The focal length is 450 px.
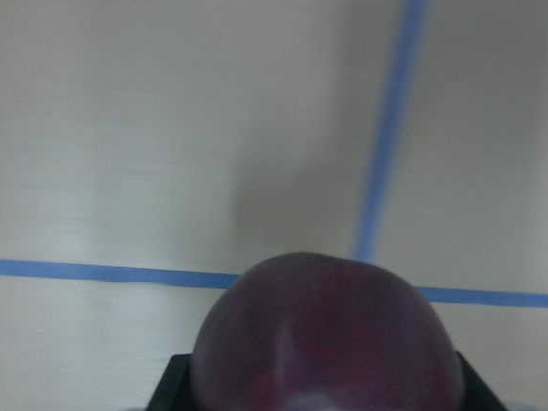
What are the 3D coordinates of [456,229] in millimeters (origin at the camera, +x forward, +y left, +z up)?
(277, -114, -15)

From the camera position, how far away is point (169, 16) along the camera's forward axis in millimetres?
244

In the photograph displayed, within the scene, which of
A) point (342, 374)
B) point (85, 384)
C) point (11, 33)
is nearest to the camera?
point (342, 374)

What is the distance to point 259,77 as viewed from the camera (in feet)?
0.829

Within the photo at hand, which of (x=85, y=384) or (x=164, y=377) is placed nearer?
(x=164, y=377)

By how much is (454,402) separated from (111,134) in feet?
0.695

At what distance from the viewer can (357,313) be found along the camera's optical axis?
0.137 metres

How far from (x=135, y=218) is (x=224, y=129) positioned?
7.3 cm

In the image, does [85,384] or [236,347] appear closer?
[236,347]

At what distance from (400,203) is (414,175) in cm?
1.9

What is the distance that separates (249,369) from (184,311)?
15.0cm

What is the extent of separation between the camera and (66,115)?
0.247 m

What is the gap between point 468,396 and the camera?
0.122 metres

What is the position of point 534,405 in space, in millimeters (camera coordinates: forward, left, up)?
(301, -177, -137)

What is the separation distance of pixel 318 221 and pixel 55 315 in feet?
0.540

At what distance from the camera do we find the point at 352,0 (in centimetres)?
25.1

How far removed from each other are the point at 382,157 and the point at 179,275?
14.0 cm

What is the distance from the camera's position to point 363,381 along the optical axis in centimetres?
12.2

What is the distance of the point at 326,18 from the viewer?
0.251m

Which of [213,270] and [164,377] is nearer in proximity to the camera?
[164,377]

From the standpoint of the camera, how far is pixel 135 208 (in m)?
0.258

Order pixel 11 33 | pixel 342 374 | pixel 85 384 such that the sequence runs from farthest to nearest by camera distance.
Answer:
pixel 85 384
pixel 11 33
pixel 342 374

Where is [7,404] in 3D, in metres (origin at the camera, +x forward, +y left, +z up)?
(0.269, 0.161, -0.120)
